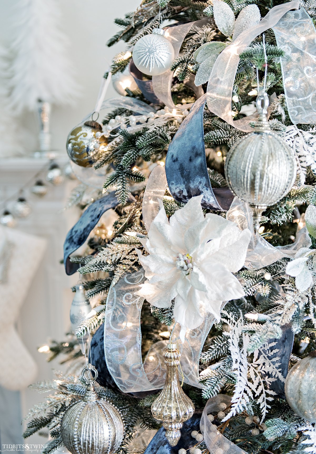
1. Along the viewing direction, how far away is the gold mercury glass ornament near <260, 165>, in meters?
0.906 meters
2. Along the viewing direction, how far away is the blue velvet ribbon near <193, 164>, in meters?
1.005 meters
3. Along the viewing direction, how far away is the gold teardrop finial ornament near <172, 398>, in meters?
1.062 meters
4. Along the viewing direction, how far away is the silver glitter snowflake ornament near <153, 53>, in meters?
1.104 meters
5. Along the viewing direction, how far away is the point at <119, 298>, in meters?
1.158 meters
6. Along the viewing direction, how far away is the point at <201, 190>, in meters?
0.999 meters
